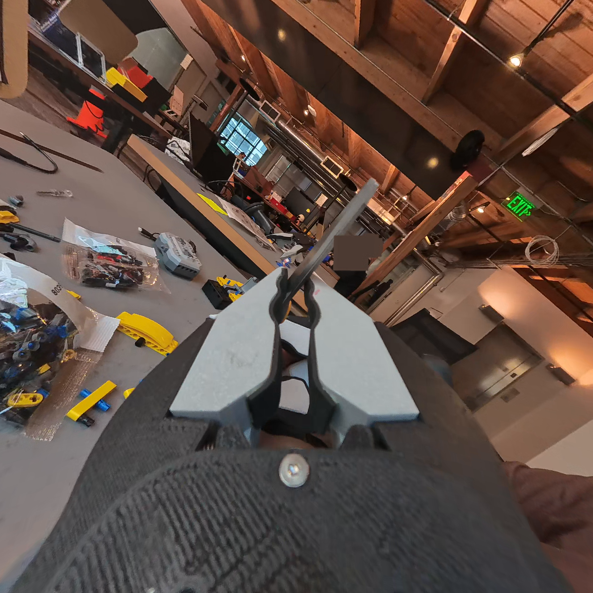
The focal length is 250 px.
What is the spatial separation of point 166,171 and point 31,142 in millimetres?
301

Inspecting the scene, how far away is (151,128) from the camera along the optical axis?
1927mm

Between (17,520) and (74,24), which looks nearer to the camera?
(17,520)

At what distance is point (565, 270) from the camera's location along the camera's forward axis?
4.139 meters

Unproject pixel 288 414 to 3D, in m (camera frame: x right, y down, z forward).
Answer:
(-0.006, 0.093, 0.196)

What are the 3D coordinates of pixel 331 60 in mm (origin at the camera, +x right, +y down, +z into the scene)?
(519, -3463, 3649)

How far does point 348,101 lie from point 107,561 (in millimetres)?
4720

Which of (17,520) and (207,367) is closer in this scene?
(207,367)

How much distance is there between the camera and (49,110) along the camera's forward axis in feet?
8.384

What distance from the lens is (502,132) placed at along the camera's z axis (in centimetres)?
322.3

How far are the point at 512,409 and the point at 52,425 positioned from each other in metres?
6.817

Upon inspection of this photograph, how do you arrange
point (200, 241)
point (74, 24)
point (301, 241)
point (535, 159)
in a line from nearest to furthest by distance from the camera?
point (200, 241) → point (301, 241) → point (74, 24) → point (535, 159)

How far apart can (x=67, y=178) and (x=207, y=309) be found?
13.55 inches

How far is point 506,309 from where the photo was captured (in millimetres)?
4821

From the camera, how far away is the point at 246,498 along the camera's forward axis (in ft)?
0.151

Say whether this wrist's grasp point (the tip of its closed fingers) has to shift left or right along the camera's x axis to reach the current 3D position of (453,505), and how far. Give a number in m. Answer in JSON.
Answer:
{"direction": "right", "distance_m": 0.029}

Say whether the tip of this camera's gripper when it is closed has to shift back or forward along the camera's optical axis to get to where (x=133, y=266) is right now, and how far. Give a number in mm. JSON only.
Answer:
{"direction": "forward", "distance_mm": 195}

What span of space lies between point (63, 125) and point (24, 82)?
325.9 centimetres

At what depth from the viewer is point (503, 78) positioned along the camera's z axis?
2.687 m

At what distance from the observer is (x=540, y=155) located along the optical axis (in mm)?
3071

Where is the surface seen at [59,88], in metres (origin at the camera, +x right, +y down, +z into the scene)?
(-3.281, -2.883, 3.448)

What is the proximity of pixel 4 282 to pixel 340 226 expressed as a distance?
0.240 metres

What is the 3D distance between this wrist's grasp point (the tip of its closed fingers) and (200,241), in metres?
0.609

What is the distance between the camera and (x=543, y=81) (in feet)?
8.061

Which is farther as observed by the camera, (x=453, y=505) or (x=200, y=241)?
(x=200, y=241)

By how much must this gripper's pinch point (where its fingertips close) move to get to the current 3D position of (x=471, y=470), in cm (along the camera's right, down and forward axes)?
(3.8, 5.2, -9.9)

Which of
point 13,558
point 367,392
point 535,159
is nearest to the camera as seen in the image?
point 367,392
